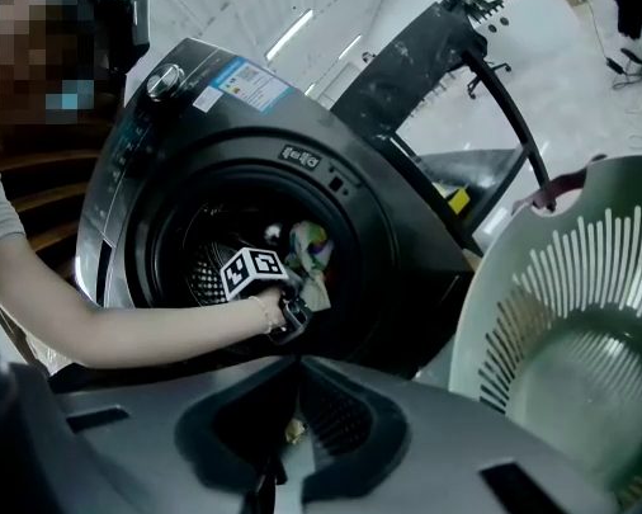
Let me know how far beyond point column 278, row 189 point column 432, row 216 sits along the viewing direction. 4.9 centimetres
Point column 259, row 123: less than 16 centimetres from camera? no
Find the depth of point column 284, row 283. 30.7 centimetres
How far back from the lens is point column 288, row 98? 23.0 centimetres
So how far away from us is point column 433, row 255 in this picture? 34.2 centimetres
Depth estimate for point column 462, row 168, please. 67.1 centimetres
